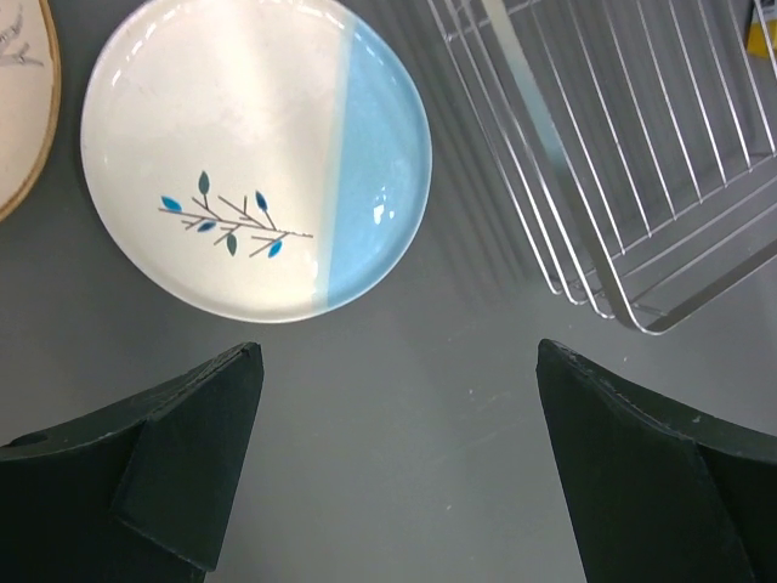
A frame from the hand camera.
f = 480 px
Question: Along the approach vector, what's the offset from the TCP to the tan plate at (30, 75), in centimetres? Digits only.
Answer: 16.3

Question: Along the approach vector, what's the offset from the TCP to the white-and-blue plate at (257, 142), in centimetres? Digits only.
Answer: 17.8

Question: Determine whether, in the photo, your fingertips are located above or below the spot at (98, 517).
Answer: above

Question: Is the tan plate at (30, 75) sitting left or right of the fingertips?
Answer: left

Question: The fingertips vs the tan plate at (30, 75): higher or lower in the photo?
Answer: lower

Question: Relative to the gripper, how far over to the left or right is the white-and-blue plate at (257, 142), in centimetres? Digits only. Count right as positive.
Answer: -8.8

